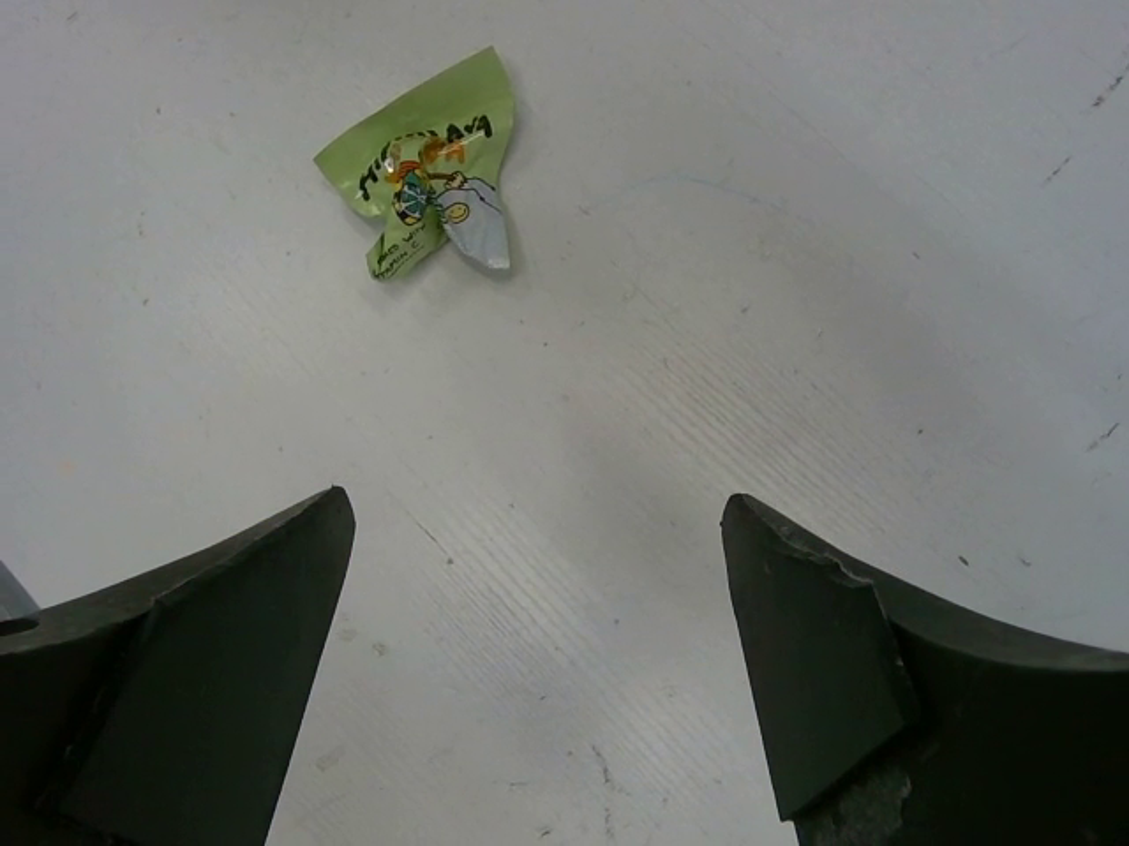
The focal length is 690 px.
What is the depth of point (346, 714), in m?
0.288
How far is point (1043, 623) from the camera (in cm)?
25.4
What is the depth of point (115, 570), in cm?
30.6
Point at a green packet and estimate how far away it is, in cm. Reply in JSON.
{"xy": [417, 166], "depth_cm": 26.2}
